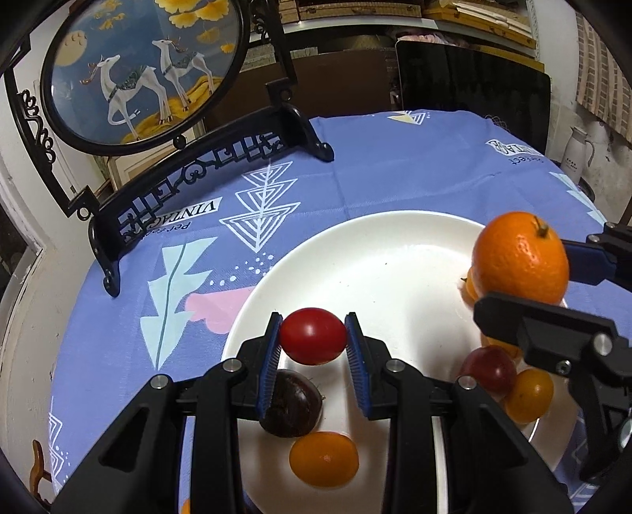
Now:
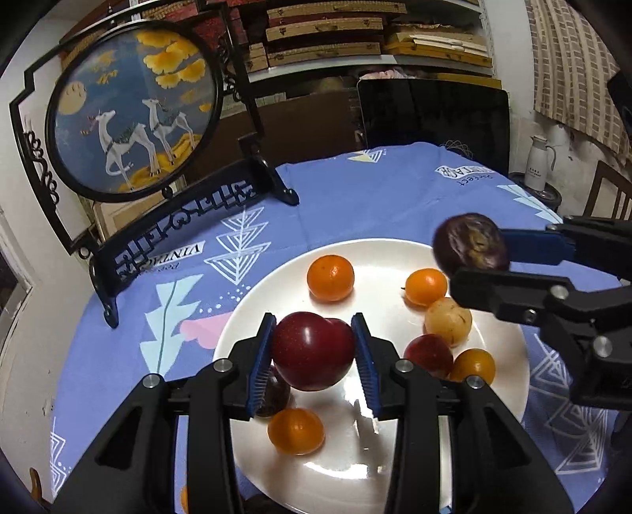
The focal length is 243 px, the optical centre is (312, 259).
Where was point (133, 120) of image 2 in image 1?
[141, 63]
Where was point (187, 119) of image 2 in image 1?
[206, 61]
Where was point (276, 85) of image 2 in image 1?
[307, 39]
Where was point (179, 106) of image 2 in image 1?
[196, 46]
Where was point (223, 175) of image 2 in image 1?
[246, 124]
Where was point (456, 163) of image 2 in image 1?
[506, 139]
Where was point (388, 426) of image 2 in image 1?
hidden
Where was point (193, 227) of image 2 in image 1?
[209, 181]
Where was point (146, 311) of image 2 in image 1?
[149, 279]
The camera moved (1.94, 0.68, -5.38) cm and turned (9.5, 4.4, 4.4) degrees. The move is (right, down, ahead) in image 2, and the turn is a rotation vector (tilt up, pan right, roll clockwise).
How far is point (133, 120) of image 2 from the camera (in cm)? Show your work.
Same point in image 1: (141, 63)
Lens distortion: too large to triangulate
Estimated depth ~ 24.3 cm
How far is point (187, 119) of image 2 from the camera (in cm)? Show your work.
Same point in image 1: (206, 61)
Lens distortion: too large to triangulate
Estimated depth ~ 30.1 cm
